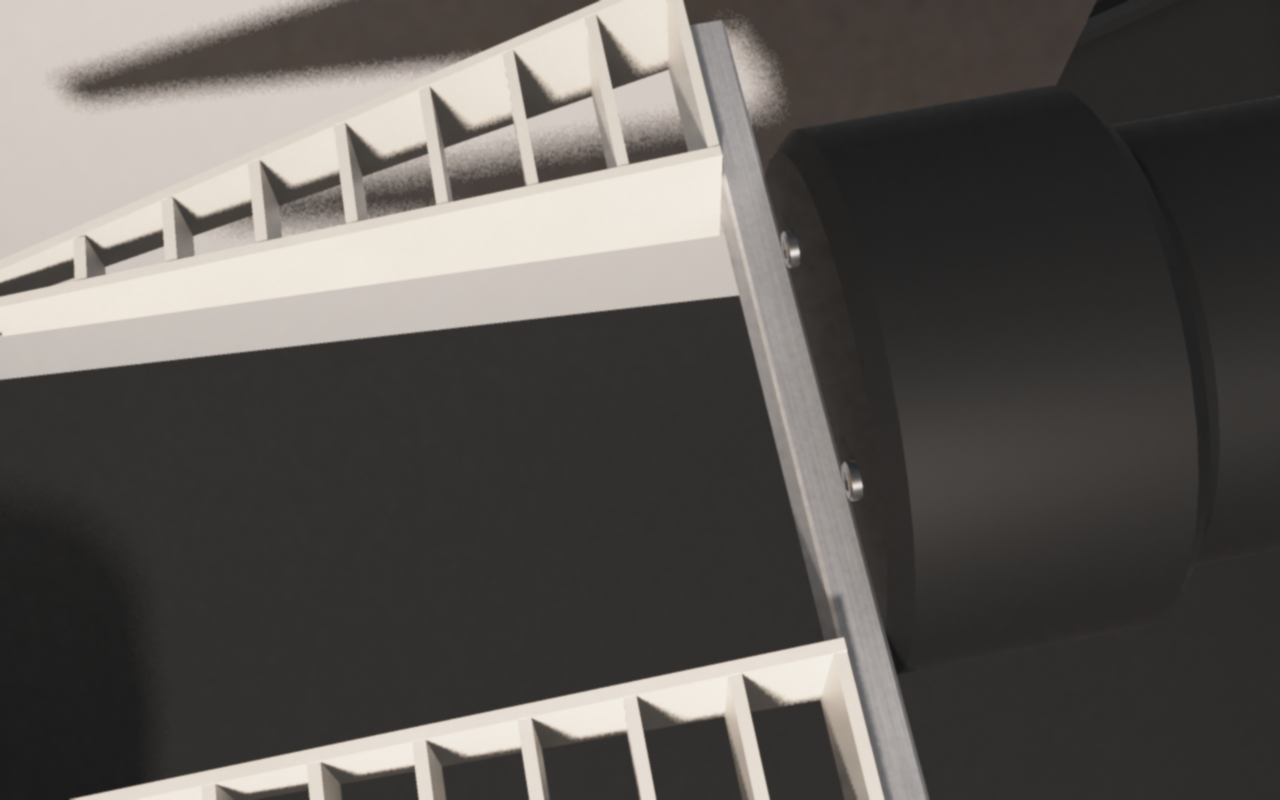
[request] Of the two, pixel (x=855, y=23) and pixel (x=206, y=224), which is closest to the camera?
A: pixel (x=206, y=224)
B: pixel (x=855, y=23)
[reply] A
[request] What distance separates pixel (x=1278, y=317) from the camera?
A: 29.4 centimeters
B: 19.2 centimeters
[reply] B
[request] I'd like the distance from the camera to pixel (x=498, y=286).
A: 23.2 centimeters
B: 75.1 centimeters
C: 41.7 centimeters
[reply] C
[request] What's the distance to pixel (x=296, y=329) from the camera position?
A: 42.7 centimeters
B: 65.5 centimeters
C: 18.1 centimeters
D: 27.8 centimeters
[reply] A
[request] Give me the range from the camera to pixel (x=523, y=161).
A: 10.9 centimeters
B: 22.7 centimeters
[reply] B
[request] How far away from the viewer does pixel (x=500, y=175) sit?
A: 36.1 centimeters
B: 87.4 centimeters
C: 135.9 centimeters
D: 56.1 centimeters
[reply] A
